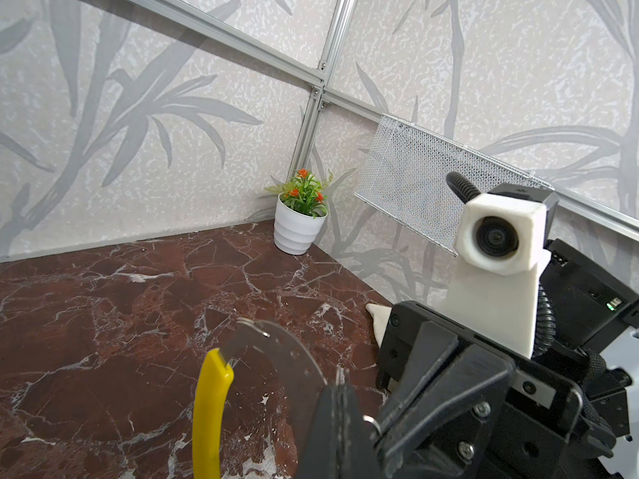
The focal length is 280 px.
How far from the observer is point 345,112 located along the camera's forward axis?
2.509 feet

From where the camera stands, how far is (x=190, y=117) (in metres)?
0.588

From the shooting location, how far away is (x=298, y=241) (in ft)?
2.321

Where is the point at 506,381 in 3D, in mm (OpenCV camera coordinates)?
(87, 61, 123)

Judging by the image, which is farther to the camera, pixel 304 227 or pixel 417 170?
pixel 304 227

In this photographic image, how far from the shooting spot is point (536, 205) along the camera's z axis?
120 millimetres

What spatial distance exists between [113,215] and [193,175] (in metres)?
0.167

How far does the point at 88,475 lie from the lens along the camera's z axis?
0.279m

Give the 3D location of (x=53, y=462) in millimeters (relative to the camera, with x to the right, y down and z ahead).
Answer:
(-248, 196, 280)

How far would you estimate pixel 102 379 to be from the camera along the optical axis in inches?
13.85

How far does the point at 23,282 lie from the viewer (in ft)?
1.391

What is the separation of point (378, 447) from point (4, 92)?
0.581m

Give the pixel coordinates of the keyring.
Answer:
(282, 352)

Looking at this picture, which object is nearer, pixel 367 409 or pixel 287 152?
pixel 367 409

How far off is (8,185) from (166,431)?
0.411m

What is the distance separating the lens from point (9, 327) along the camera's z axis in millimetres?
369

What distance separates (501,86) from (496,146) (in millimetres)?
109

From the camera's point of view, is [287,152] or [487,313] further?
[287,152]
